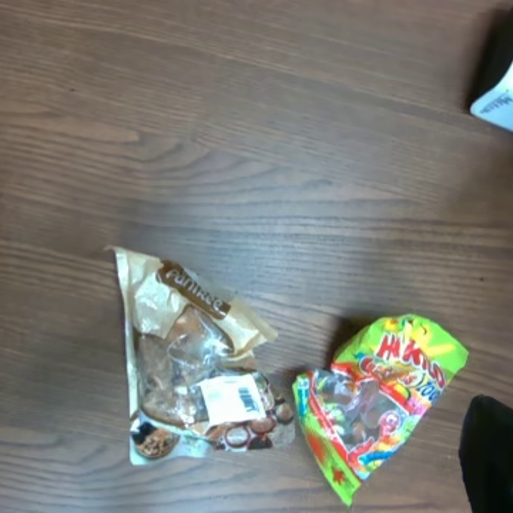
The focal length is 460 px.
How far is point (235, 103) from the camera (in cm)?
43.5
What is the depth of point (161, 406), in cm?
39.7
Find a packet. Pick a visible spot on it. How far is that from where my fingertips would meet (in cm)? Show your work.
Where the fingertips would meet: at (207, 421), depth ≈ 9.5 cm
Packet: at (366, 399), depth ≈ 40.0 cm
Forward = object depth - fingertip depth = 40.0 - 9.5 = 30.5 cm
Right of the fingertips ≈ 13.5 cm
Down from the fingertips ≈ 8.9 cm
Distance = sqrt(forward^2 + right^2 + down^2) = sqrt(30.5^2 + 13.5^2 + 8.9^2) = 34.5 cm
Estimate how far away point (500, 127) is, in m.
0.460
